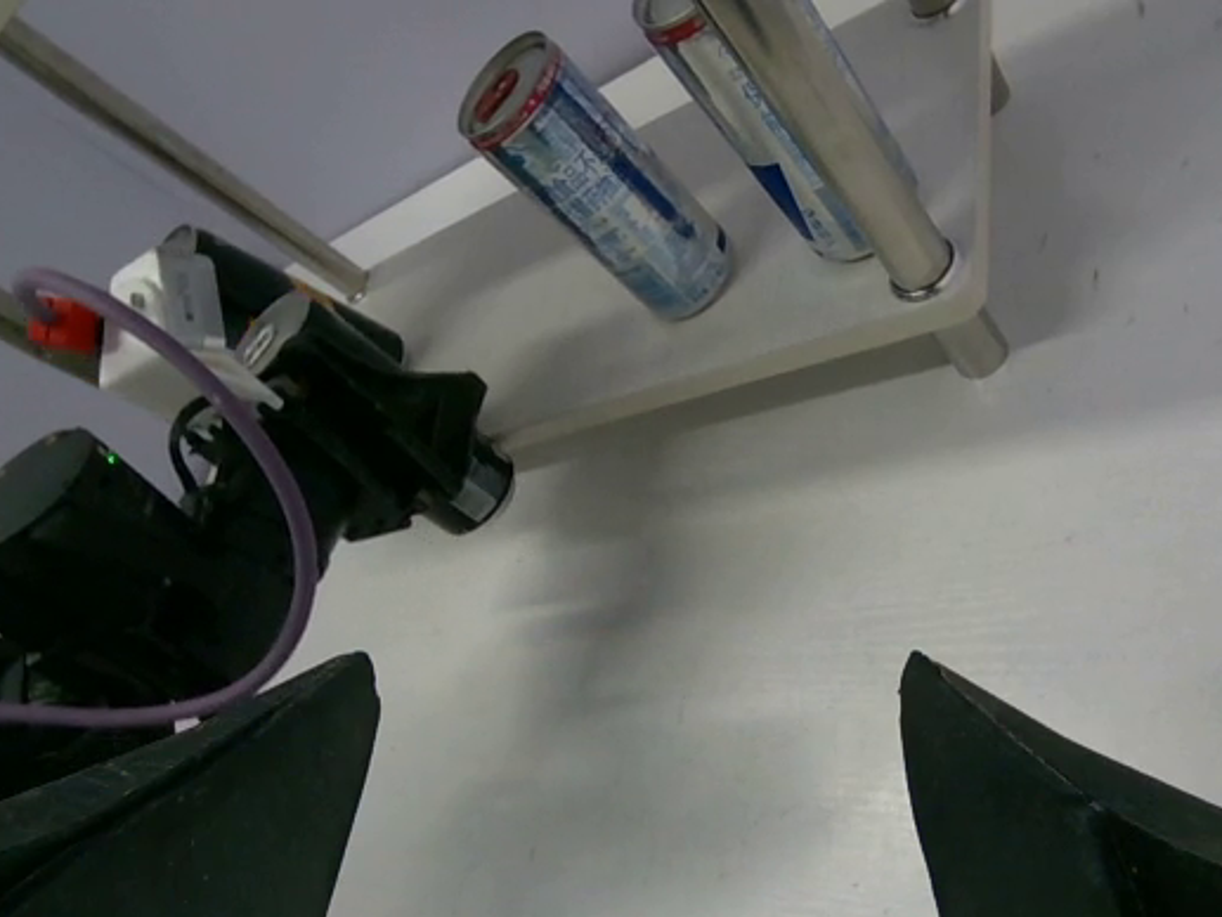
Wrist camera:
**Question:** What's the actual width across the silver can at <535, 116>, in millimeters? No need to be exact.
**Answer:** 48

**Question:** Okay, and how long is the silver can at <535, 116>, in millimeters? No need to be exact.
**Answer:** 141

